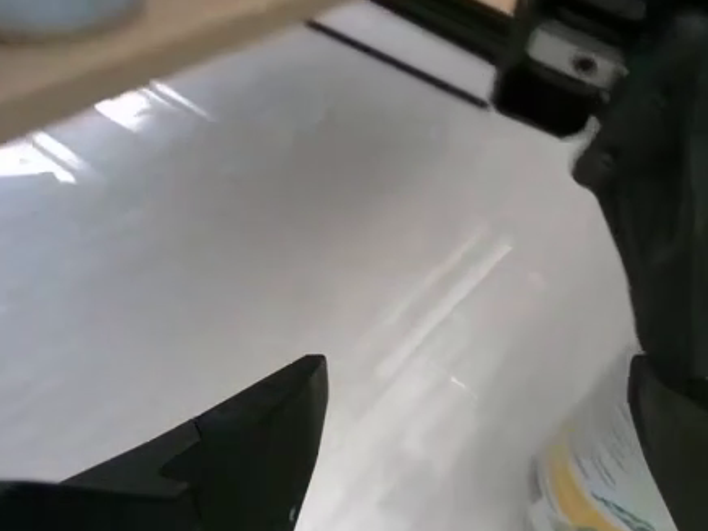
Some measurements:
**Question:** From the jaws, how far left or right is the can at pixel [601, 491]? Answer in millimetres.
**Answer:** 47 millimetres right.

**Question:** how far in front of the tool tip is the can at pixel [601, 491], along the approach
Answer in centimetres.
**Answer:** Around 4.3 centimetres.

